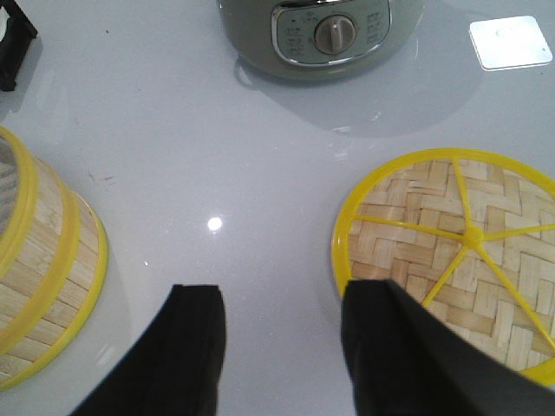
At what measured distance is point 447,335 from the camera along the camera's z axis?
0.084 metres

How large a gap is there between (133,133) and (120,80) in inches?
3.98

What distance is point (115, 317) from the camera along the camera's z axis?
399 millimetres

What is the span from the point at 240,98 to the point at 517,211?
0.322m

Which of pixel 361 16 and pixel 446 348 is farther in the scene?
pixel 361 16

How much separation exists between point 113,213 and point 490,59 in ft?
1.505

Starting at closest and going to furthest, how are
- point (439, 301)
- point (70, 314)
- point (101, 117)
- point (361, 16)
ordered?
point (439, 301) → point (70, 314) → point (361, 16) → point (101, 117)

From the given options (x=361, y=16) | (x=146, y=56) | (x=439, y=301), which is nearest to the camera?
(x=439, y=301)

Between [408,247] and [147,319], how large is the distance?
24.1 cm

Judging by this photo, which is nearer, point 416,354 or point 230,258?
point 416,354

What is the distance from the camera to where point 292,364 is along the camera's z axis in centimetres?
35.6

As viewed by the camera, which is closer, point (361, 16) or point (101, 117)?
point (361, 16)

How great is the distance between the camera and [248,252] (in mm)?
414

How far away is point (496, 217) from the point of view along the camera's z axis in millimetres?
358

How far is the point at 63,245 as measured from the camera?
0.362 m

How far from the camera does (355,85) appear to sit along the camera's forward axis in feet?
1.660

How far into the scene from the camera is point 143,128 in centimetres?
51.7

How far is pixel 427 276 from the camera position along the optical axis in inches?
13.48

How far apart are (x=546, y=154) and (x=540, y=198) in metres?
0.075

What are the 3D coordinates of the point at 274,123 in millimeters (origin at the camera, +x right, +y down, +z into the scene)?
(0, -86, 494)

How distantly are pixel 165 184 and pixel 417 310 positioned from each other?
408 millimetres

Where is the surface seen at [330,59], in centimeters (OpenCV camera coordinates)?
(5.9, -14.5, 44.9)

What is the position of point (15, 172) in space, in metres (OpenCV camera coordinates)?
(-0.227, -0.023, 0.377)
